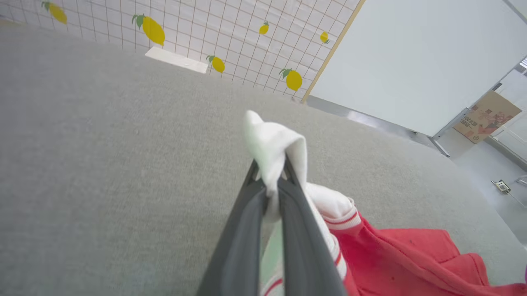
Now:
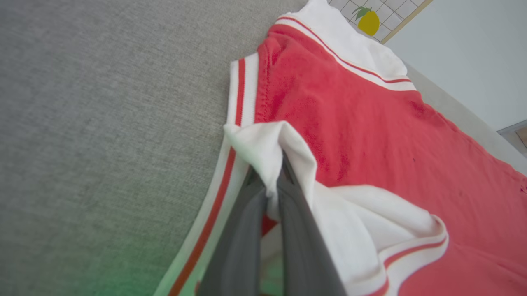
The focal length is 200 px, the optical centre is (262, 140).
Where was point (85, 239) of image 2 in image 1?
[73, 235]
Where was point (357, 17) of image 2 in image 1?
[283, 76]
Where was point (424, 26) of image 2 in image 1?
[338, 70]
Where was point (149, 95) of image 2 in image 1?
[105, 162]
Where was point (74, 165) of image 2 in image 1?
[66, 202]
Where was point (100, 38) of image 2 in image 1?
[76, 138]
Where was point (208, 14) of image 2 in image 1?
[141, 111]
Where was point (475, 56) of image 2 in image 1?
[387, 82]
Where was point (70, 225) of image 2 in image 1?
[64, 230]
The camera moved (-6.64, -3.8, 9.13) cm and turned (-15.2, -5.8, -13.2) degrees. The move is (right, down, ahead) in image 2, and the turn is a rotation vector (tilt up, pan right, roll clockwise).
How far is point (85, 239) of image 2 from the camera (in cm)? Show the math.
In image 1: (73, 235)
Lens distortion: too large to triangulate
Estimated depth ≈ 7.0 cm
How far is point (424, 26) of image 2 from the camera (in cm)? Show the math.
In image 1: (338, 70)
Lens distortion: too large to triangulate
Estimated depth ≈ 82.0 cm
